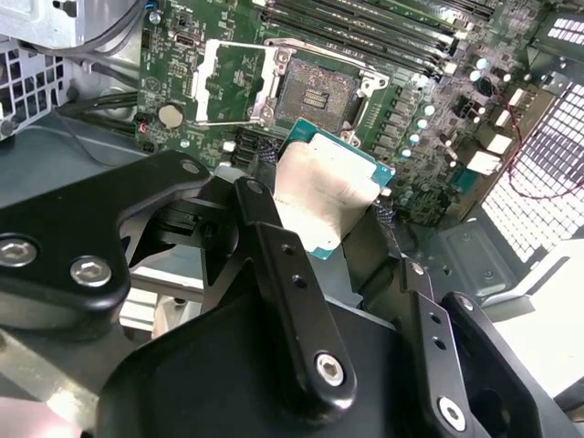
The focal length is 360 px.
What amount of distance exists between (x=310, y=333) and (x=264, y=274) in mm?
18

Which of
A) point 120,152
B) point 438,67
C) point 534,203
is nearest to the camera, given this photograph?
point 534,203

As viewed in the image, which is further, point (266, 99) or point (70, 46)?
point (266, 99)

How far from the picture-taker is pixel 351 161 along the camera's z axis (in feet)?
0.47

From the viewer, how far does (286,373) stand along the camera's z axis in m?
0.06

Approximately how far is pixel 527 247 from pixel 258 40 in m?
0.25

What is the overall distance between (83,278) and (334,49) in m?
0.27

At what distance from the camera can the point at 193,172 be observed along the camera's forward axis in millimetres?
103

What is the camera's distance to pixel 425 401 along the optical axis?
0.224 feet

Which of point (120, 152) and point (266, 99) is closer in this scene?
point (266, 99)

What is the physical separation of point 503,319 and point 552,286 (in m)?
0.04

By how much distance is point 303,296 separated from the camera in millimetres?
76

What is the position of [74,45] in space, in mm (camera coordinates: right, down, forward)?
(-123, -98, 205)

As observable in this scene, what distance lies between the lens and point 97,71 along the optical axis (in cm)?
30.6

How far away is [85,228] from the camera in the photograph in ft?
0.23

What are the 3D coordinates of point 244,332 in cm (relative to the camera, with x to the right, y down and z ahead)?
(-0.9, 2.2, 7.0)

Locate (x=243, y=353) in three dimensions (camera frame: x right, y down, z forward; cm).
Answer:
(-0.9, 2.5, 6.6)

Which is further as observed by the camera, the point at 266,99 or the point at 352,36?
the point at 266,99

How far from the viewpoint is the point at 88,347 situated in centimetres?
6.2

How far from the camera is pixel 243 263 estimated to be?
90mm

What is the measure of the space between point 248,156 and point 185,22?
11.6 cm

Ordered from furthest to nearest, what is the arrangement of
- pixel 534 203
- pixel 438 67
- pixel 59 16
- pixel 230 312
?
pixel 438 67, pixel 534 203, pixel 59 16, pixel 230 312

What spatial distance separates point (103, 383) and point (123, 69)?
311mm
